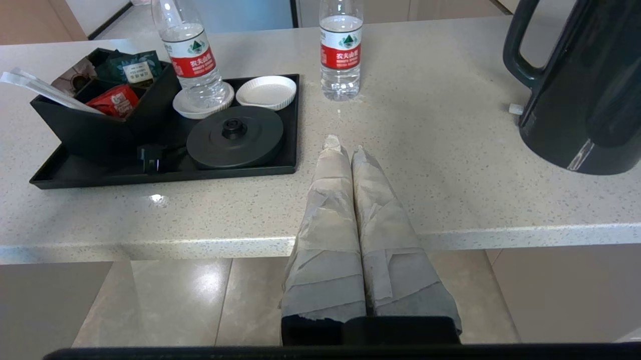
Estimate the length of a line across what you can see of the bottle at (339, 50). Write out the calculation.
Physical size ≈ 5.8 cm
Edges: (321, 50), (360, 50)
Size in the image = 360 − 321 = 39 px
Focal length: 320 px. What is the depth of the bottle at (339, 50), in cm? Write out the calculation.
Distance from the camera = focal length × physical size ÷ size in the image = 320 × 5.8 ÷ 39 = 47.6 cm
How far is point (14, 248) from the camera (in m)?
0.358
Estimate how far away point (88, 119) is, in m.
0.424
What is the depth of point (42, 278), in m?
0.977
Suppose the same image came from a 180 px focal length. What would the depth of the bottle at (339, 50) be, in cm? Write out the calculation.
Distance from the camera = focal length × physical size ÷ size in the image = 180 × 5.8 ÷ 39 = 26.8 cm
